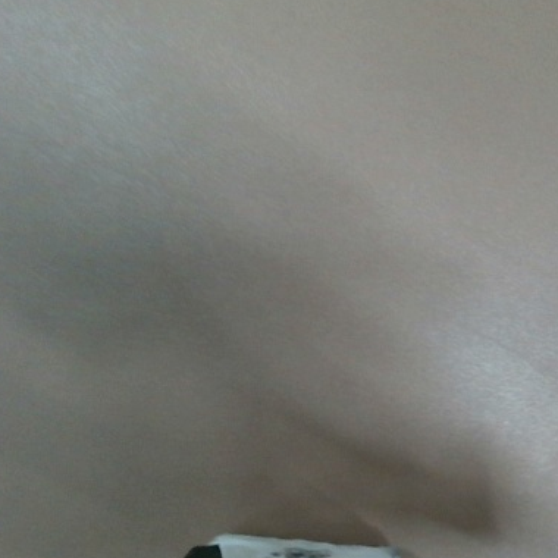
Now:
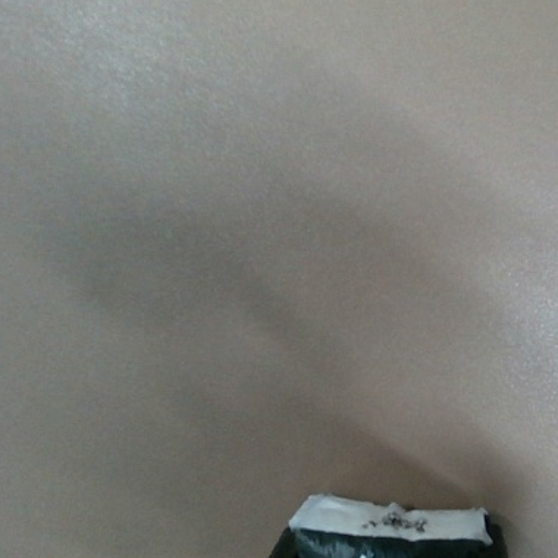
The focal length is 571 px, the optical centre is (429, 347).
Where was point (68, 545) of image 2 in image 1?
out of view
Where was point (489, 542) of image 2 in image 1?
on the gripper
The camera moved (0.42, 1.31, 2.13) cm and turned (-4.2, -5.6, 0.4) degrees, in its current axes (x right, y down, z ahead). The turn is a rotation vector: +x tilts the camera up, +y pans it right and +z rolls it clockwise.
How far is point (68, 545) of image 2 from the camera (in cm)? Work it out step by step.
Match in image 1: out of view, so can't triangulate
Depth by eye ≈ 15.5 cm
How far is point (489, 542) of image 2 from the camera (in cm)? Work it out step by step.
Match in image 1: it moves with the camera, so can't triangulate
Depth by eye ≈ 14.4 cm
